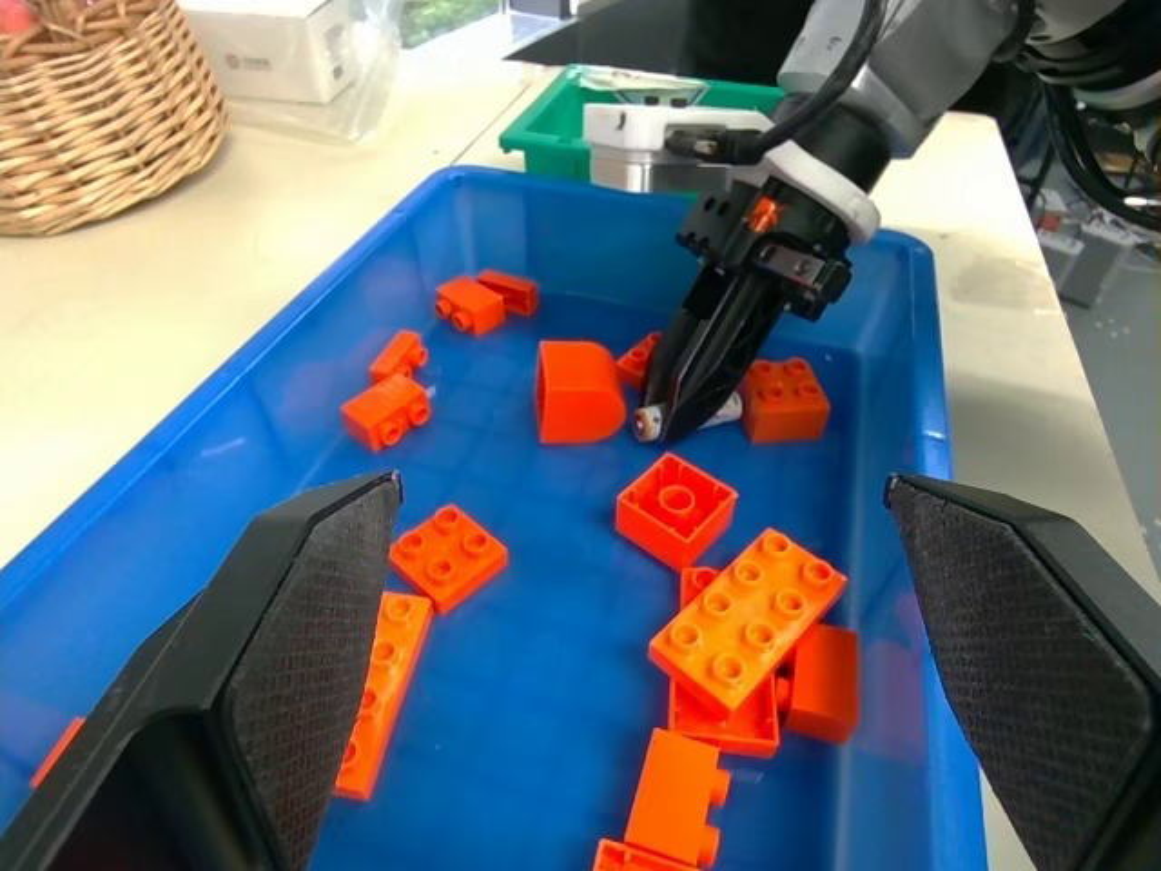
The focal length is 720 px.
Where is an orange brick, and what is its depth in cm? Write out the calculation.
Location: (405, 616)
Edges: (358, 798), (408, 596)
Apparent span = √((408 − 358)² + (798 − 596)²) = 208 px
Actual span ≈ 6.0 cm
Distance = focal length × actual span ÷ apparent span = 720 × 6.0 ÷ 208 = 20.8 cm
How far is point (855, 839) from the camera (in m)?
0.173
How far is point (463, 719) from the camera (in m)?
0.211
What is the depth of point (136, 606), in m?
0.205
